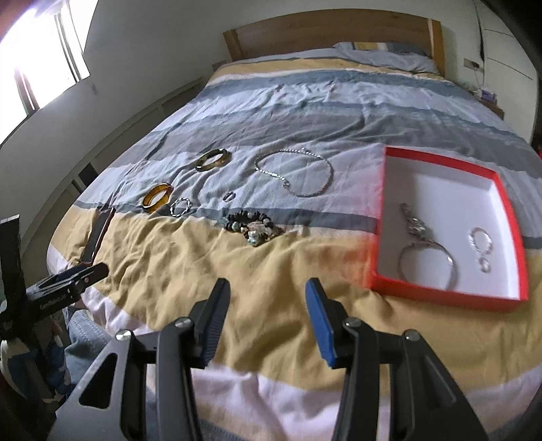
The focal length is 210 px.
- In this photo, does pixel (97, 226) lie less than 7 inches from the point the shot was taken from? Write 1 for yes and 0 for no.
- 0
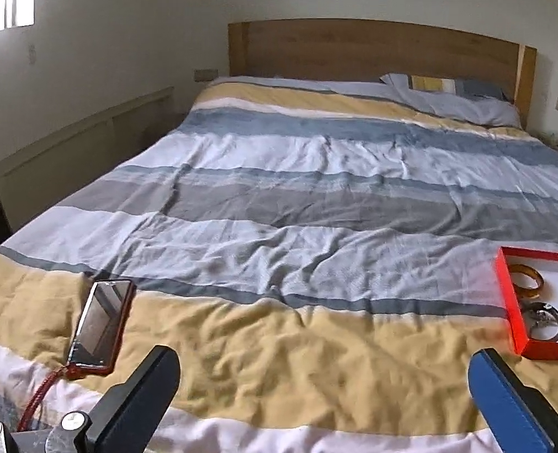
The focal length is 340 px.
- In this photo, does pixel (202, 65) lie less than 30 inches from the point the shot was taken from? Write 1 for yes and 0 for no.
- 0
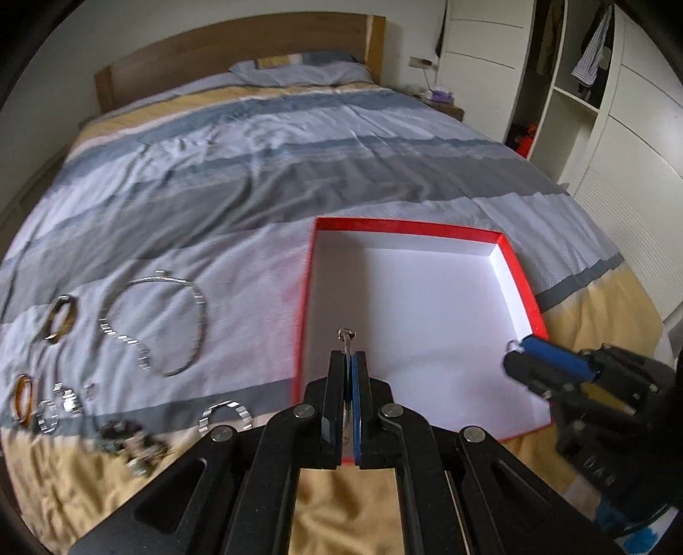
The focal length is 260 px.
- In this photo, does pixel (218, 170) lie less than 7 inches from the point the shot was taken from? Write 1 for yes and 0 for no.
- 0
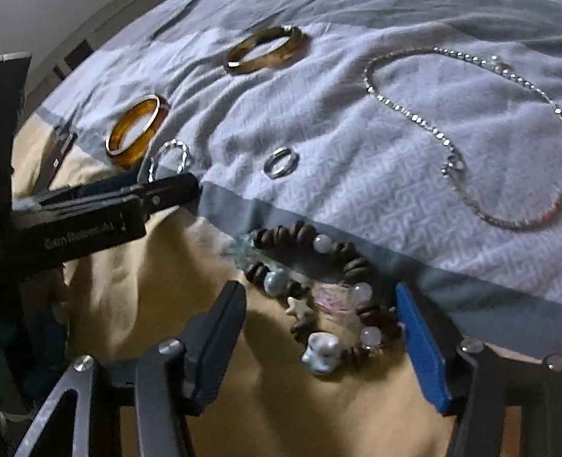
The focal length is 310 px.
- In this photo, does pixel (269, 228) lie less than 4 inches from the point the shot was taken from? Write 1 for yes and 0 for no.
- 0
